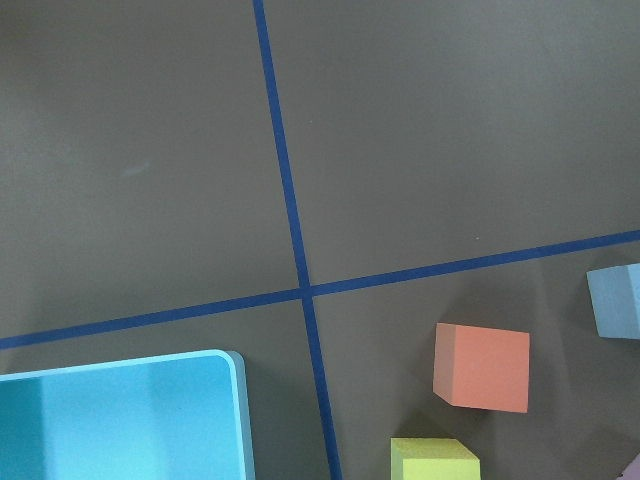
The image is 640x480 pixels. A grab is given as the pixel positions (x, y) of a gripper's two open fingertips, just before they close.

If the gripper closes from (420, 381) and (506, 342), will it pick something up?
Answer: No

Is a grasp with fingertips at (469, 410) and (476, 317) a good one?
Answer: Yes

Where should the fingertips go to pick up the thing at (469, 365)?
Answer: [[470, 317], [483, 412]]

